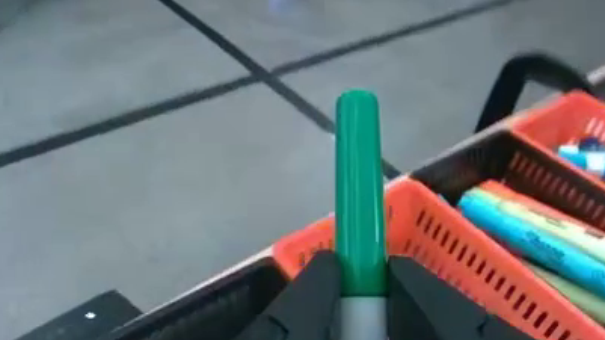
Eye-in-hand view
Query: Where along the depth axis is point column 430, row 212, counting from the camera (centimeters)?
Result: Approximately 30.4 cm
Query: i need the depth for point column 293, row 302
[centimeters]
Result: Approximately 7.8 cm
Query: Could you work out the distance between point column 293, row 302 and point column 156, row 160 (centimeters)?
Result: Approximately 168.0 cm
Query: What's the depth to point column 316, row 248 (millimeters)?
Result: Approximately 278 mm
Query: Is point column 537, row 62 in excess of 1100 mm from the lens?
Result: No
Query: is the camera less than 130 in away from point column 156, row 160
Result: Yes
